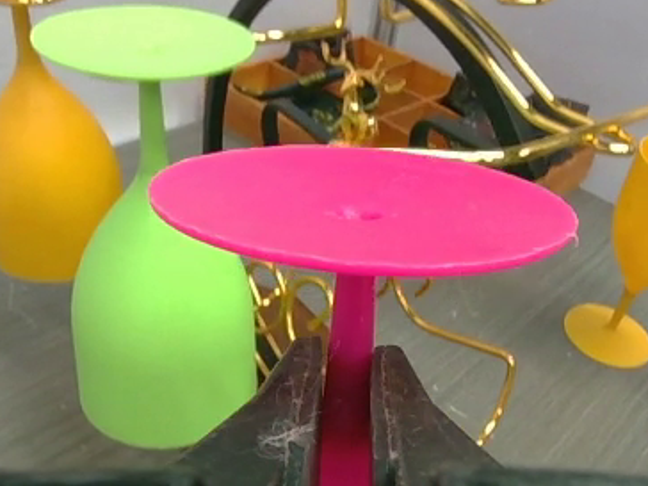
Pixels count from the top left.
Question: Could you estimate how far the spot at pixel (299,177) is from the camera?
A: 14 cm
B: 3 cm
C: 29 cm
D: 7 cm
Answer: A: 14 cm

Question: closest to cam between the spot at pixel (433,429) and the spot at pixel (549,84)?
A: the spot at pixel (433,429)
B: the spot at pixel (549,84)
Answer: A: the spot at pixel (433,429)

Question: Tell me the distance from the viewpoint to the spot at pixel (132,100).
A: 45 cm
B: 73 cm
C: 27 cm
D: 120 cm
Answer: B: 73 cm

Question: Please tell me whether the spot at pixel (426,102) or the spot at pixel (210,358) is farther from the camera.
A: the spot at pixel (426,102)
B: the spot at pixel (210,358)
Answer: A: the spot at pixel (426,102)

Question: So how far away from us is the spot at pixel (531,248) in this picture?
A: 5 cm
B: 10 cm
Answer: B: 10 cm

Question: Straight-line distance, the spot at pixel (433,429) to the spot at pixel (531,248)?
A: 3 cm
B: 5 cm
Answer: A: 3 cm

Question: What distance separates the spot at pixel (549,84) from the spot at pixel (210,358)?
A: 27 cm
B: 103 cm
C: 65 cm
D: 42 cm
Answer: C: 65 cm

